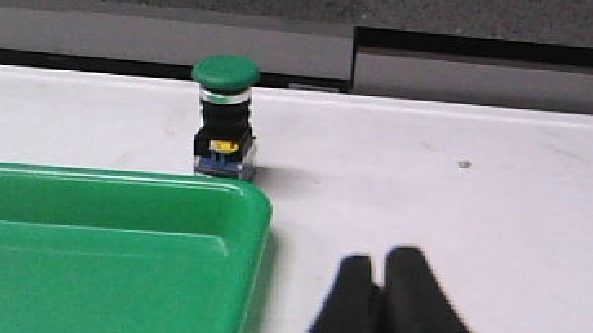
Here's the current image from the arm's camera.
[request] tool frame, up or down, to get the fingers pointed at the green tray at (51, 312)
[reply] Down
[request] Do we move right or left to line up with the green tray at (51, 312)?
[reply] left
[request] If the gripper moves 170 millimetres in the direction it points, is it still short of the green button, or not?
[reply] Yep
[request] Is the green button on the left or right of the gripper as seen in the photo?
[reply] left
